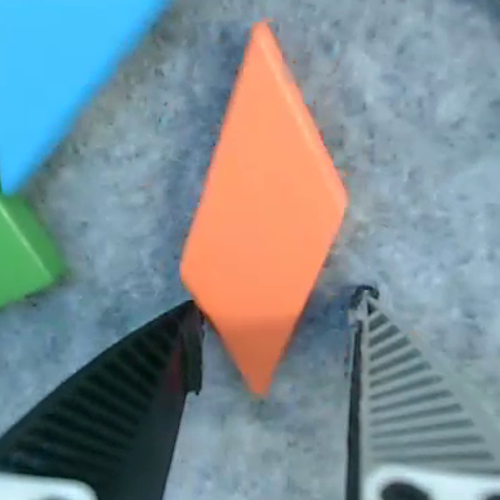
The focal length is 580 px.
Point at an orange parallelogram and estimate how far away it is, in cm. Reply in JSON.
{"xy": [273, 201], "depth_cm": 10.4}
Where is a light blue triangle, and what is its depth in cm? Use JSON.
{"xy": [49, 44], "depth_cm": 9.6}
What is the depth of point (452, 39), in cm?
10.0
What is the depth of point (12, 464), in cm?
8.3
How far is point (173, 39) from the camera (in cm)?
10.3
